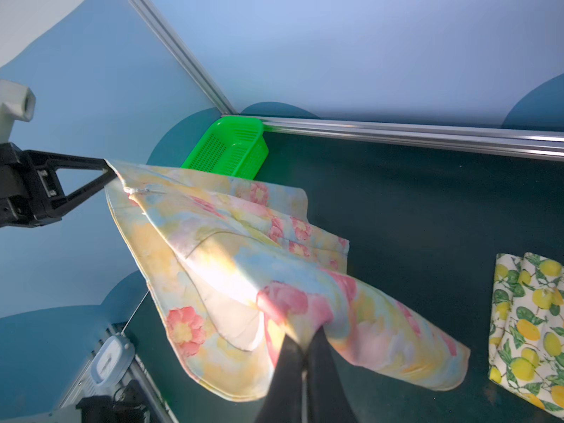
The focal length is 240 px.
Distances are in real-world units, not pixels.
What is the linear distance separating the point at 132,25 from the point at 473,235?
2.866ft

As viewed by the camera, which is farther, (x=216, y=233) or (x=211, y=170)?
(x=211, y=170)

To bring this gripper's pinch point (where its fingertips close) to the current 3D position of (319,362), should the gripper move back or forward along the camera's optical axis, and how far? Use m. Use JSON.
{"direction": "back", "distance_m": 0.025}

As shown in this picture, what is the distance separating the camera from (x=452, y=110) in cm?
40.7

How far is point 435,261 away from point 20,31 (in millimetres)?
884

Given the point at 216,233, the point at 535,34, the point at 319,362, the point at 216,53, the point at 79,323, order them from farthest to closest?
the point at 79,323 → the point at 216,53 → the point at 535,34 → the point at 216,233 → the point at 319,362

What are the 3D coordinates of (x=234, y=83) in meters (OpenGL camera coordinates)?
(-0.140, 0.360, -0.700)

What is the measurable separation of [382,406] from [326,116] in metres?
0.568

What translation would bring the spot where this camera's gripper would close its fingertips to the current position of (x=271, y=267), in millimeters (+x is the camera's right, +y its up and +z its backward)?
(-10, 20, -16)

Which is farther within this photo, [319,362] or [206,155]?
[206,155]

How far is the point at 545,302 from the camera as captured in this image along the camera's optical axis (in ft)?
0.963

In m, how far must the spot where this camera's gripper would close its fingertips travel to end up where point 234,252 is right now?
0.047

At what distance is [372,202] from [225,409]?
0.491 m

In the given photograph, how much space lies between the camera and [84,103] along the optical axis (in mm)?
574

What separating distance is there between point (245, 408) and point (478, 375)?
392mm

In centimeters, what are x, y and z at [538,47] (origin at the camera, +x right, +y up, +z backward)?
(33.7, 20.1, -27.4)

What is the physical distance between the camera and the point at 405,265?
0.431 meters

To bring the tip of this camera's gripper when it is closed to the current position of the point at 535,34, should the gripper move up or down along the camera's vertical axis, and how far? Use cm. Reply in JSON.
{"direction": "up", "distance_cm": 25.6}

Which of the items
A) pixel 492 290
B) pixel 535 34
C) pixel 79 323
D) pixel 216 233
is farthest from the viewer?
pixel 79 323

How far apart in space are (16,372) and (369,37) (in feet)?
3.407

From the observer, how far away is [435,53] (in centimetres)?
34.6

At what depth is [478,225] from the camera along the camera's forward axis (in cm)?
39.8

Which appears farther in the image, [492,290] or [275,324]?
[492,290]

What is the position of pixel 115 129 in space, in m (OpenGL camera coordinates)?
(-0.426, 0.200, -0.632)

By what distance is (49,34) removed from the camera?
50.4 centimetres

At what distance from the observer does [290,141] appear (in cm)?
74.5

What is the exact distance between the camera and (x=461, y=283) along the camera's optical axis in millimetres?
377
